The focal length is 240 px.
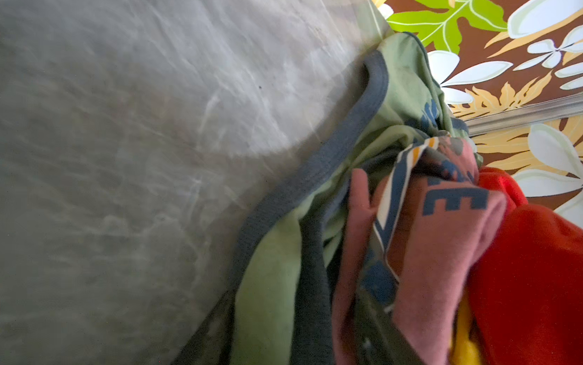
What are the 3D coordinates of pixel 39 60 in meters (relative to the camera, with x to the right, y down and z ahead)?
(-0.074, -0.034, 0.070)

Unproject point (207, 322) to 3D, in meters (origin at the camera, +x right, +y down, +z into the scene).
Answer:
(-0.026, 0.040, 0.076)

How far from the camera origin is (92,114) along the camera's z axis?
0.255ft

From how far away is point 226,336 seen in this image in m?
0.074

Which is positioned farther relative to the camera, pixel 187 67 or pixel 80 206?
pixel 187 67

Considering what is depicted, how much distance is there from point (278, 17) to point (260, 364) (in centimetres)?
16.3

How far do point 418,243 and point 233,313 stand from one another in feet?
0.266

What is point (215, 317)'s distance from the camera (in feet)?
0.252

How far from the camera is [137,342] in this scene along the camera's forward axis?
0.082 m

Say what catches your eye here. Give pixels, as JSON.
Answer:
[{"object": "cloth", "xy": [401, 81]}]

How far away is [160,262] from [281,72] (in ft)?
0.364

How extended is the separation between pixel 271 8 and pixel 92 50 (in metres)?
0.100

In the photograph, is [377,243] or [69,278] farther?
[377,243]

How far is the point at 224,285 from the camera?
10.5 cm

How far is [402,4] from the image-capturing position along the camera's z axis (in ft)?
0.966

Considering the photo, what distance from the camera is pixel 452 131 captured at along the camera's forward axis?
0.271 meters

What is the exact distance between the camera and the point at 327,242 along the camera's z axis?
0.132 m

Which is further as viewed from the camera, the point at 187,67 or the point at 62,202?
the point at 187,67
